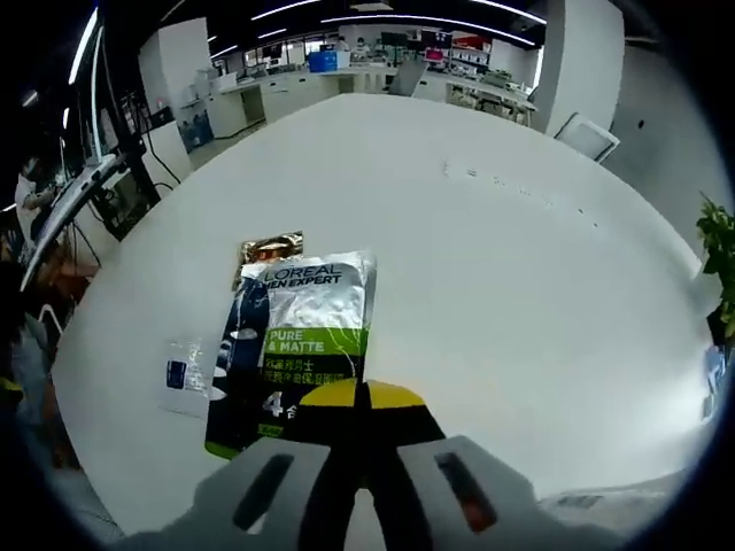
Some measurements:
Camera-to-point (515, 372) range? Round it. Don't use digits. Fourteen centimetres
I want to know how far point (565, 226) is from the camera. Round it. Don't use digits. Twenty-four centimetres
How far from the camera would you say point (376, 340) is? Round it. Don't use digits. Sixteen centimetres
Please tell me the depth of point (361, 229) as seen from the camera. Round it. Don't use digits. Twenty-three centimetres
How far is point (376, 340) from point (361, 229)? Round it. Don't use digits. Eleven centimetres
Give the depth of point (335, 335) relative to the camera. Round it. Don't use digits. Fifteen centimetres
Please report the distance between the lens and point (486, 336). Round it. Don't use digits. Sixteen centimetres
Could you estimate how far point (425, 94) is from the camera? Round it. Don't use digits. One hundred fifty-two centimetres
